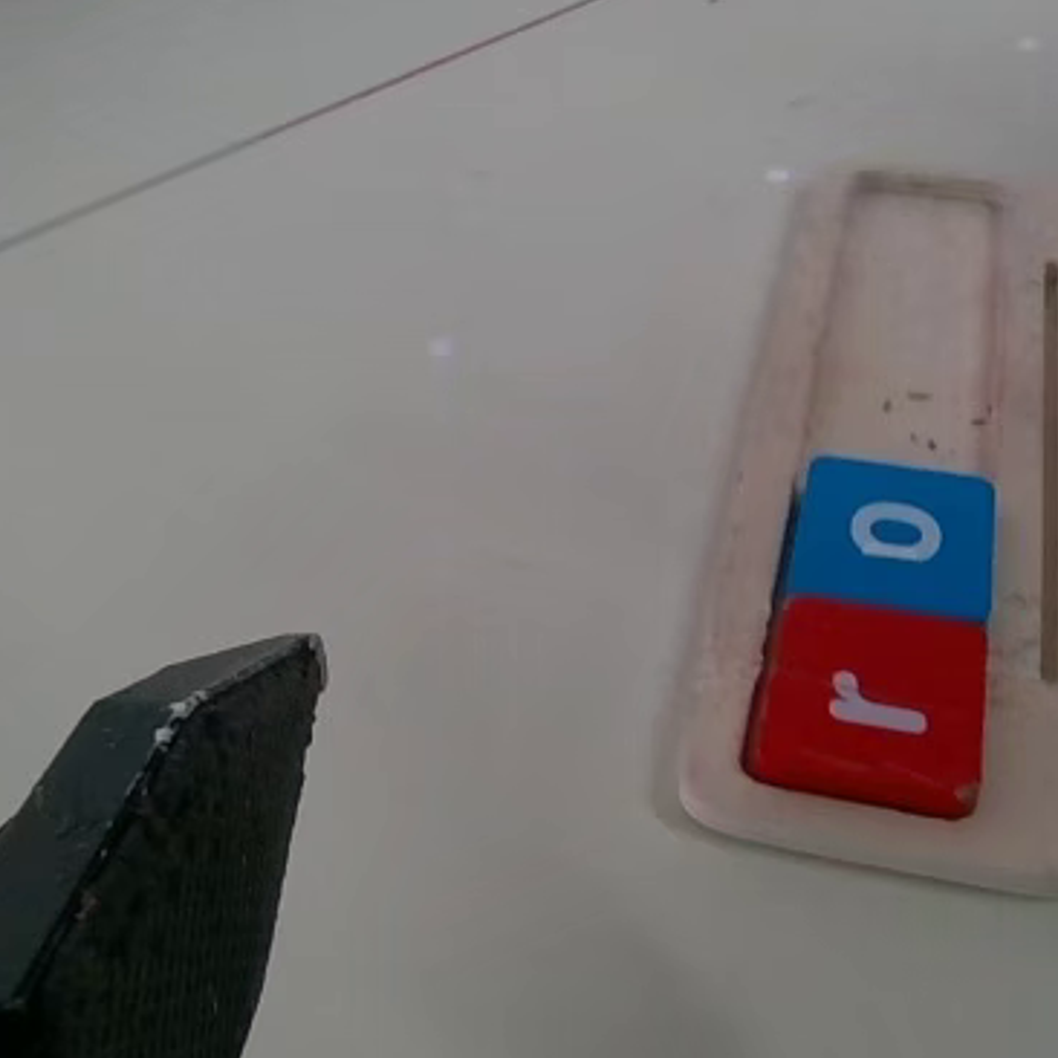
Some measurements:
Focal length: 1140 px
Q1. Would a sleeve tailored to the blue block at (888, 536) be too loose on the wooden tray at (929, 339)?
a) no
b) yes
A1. a

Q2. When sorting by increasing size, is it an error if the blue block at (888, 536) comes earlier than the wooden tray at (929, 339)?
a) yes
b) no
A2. b

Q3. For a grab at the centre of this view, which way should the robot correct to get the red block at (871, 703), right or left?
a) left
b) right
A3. b

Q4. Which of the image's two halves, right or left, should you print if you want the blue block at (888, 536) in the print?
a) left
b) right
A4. b

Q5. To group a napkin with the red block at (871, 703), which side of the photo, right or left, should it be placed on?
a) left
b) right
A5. b

